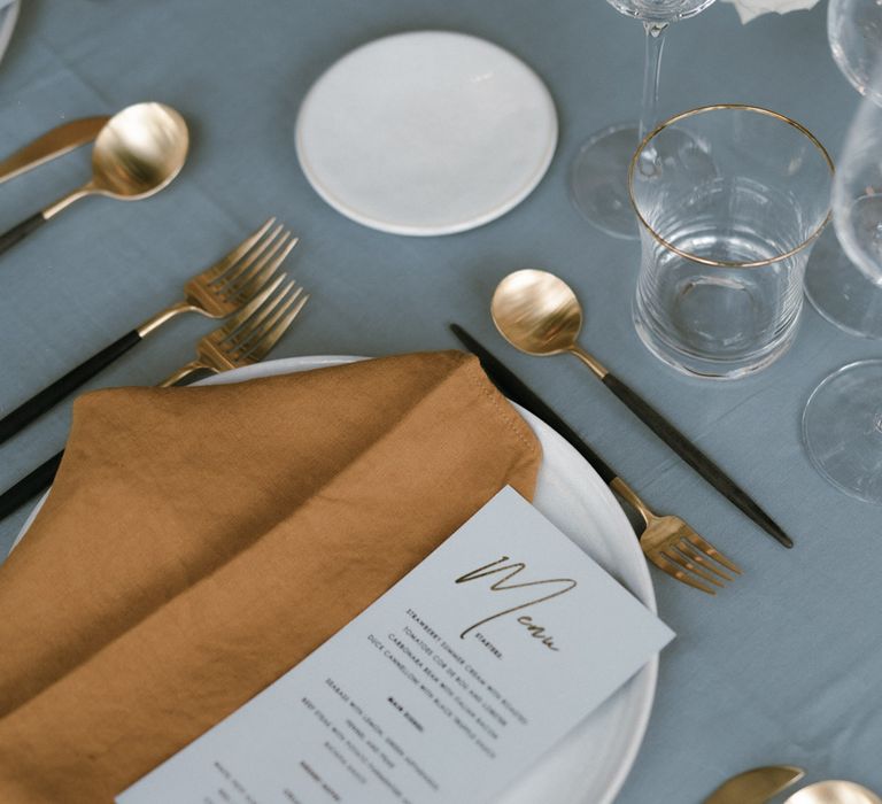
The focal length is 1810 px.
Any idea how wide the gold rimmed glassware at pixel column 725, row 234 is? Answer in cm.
8.2 centimeters
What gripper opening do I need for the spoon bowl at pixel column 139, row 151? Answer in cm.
4.5 centimeters
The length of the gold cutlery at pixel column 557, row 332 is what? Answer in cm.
19.0 centimeters
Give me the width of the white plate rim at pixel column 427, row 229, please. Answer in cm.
13.0 centimeters
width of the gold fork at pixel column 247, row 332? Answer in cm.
2.5 centimeters
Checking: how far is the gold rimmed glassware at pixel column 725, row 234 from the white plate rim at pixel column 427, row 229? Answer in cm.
14.7 centimeters
